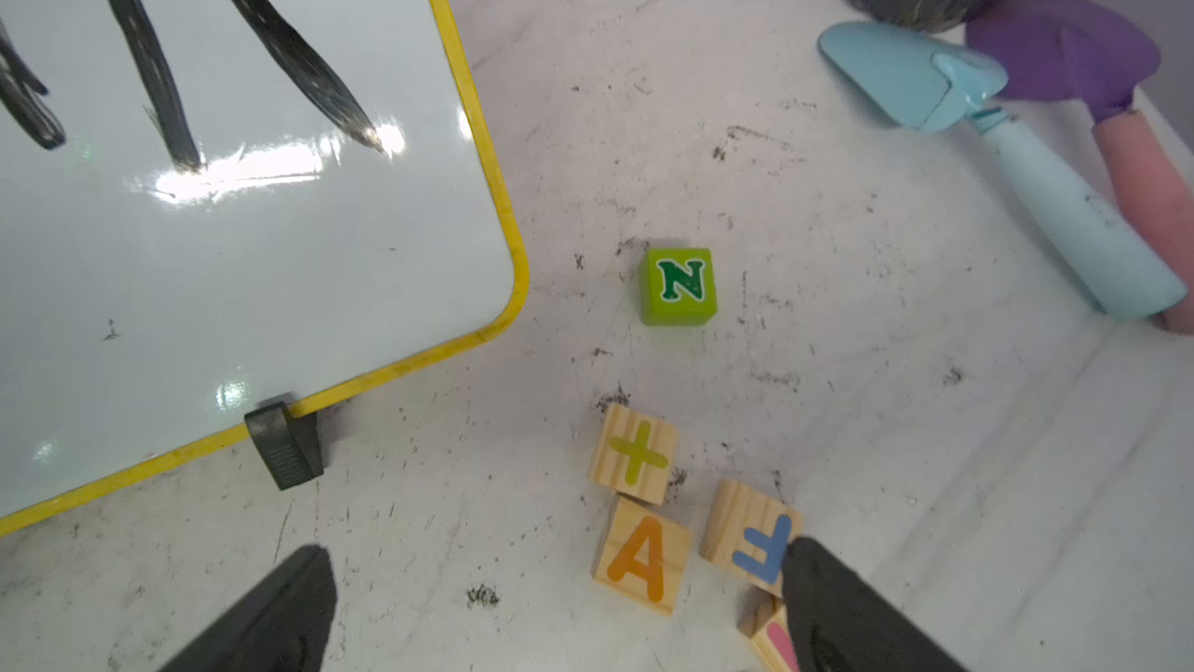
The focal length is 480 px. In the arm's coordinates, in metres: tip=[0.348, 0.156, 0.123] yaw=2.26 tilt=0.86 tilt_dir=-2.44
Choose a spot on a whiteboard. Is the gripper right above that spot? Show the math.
Whiteboard: at (110, 298)
Where the gripper would land: (559, 538)
Error right in the picture ≈ -0.146 m
Error up in the picture ≈ 0.068 m
Picture right, in the arm's axes = (cos(yaw), sin(yaw)) = (cos(2.26), sin(2.26)) = (-0.636, 0.772)
Picture up, in the arm's axes = (-sin(yaw), cos(yaw)) = (-0.772, -0.636)
Move = error right × picture right + error up × picture up = -0.146 × (-0.636, 0.772) + 0.068 × (-0.772, -0.636) = (0.040, -0.156) m
New position = tip + move = (0.348, 0.156) + (0.040, -0.156) = (0.388, 0.000) m
Distance to move = √(0.040² + (-0.156)²) = 0.161 m
Lined up (within 0.02 m)? 0.161 ≥ 0.02, so no
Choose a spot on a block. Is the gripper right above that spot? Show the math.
Block: at (643, 555)
Where the gripper would land: (559, 538)
Error right in the picture ≈ 0.032 m
Error up in the picture ≈ -0.005 m
Picture right, in the arm's axes = (cos(yaw), sin(yaw)) = (cos(2.26), sin(2.26)) = (-0.636, 0.772)
Picture up, in the arm's axes = (-sin(yaw), cos(yaw)) = (-0.772, -0.636)
Move = error right × picture right + error up × picture up = 0.032 × (-0.636, 0.772) + (-0.005) × (-0.772, -0.636) = (-0.016, 0.028) m
New position = tip + move = (0.348, 0.156) + (-0.016, 0.028) = (0.332, 0.184) m
Distance to move = √((-0.016)² + 0.028²) = 0.032 m
Lined up (within 0.02 m)? 0.032 ≥ 0.02, so no
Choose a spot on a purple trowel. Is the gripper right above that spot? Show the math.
Purple trowel: at (1073, 50)
Where the gripper would land: (559, 538)
Error right in the picture ≈ 0.271 m
Error up in the picture ≈ 0.221 m
Picture right, in the arm's axes = (cos(yaw), sin(yaw)) = (cos(2.26), sin(2.26)) = (-0.636, 0.772)
Picture up, in the arm's axes = (-sin(yaw), cos(yaw)) = (-0.772, -0.636)
Move = error right × picture right + error up × picture up = 0.271 × (-0.636, 0.772) + 0.221 × (-0.772, -0.636) = (-0.343, 0.069) m
New position = tip + move = (0.348, 0.156) + (-0.343, 0.069) = (0.005, 0.225) m
Distance to move = √((-0.343)² + 0.069²) = 0.350 m
Lined up (within 0.02 m)? 0.350 ≥ 0.02, so no
